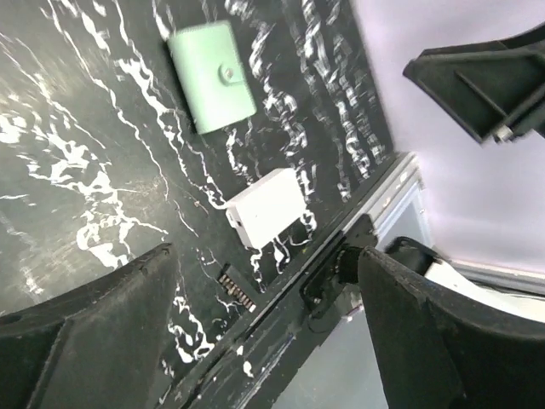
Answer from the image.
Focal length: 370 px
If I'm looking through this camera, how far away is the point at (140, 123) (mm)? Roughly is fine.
374mm

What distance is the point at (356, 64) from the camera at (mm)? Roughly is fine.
614mm

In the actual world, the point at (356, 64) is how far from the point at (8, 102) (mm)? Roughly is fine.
499mm

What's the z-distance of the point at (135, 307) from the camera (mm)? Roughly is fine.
106mm

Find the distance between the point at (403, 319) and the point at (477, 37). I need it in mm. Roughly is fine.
569mm

